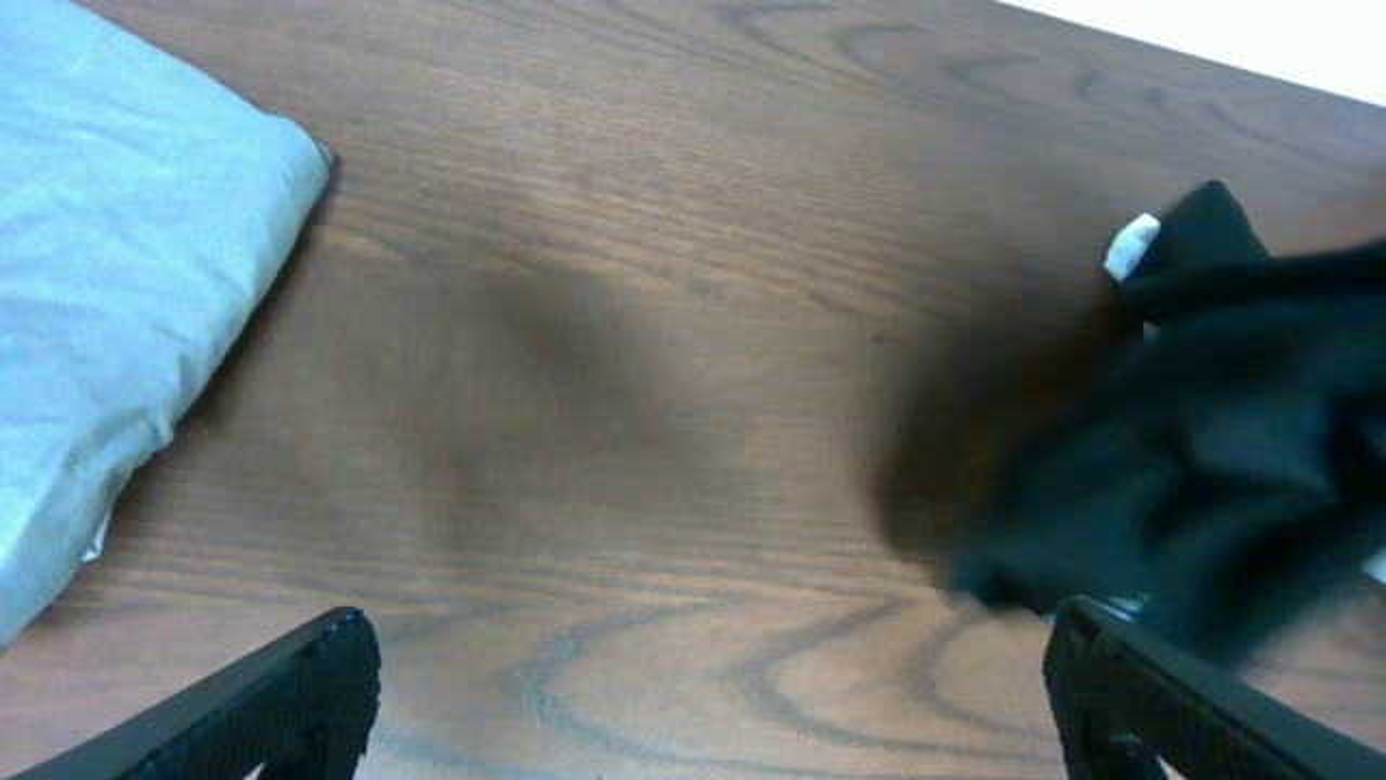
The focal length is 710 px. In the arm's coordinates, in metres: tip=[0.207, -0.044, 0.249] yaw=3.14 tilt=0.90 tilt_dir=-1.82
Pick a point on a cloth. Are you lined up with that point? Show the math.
Cloth: at (161, 183)
Spot straight below the gripper: (524, 677)
Offset right in the image ≈ -0.179 m
Offset up in the image ≈ 0.192 m
Image right, in the arm's axes = (cos(yaw), sin(yaw)) = (cos(3.14), sin(3.14)) = (-1.000, 0.002)
Image up, in the arm's axes = (-sin(yaw), cos(yaw)) = (-0.002, -1.000)
Move = offset right × image right + offset up × image up = -0.179 × (-1.000, 0.002) + 0.192 × (-0.002, -1.000) = (0.179, -0.192) m
New position = tip + move = (0.207, -0.044) + (0.179, -0.192) = (0.386, -0.236) m
Distance to move = √(0.179² + (-0.192)²) = 0.262 m
Lined up (within 0.02 m)? 0.262 ≥ 0.02, so no
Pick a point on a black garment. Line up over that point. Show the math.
Black garment: at (1192, 501)
Spot straight below the gripper: (524, 677)
Offset right in the image ≈ 0.256 m
Offset up in the image ≈ 0.068 m
Image right, in the arm's axes = (cos(yaw), sin(yaw)) = (cos(3.14), sin(3.14)) = (-1.000, 0.002)
Image up, in the arm's axes = (-sin(yaw), cos(yaw)) = (-0.002, -1.000)
Move = offset right × image right + offset up × image up = 0.256 × (-1.000, 0.002) + 0.068 × (-0.002, -1.000) = (-0.256, -0.067) m
New position = tip + move = (0.207, -0.044) + (-0.256, -0.067) = (-0.049, -0.111) m
Distance to move = √((-0.256)² + (-0.067)²) = 0.265 m
Lined up before the move (within 0.02 m)? 0.265 ≥ 0.02, so no
